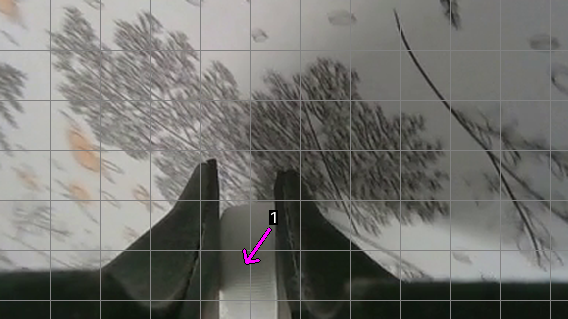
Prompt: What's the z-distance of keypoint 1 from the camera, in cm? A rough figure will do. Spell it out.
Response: Fourteen centimetres.

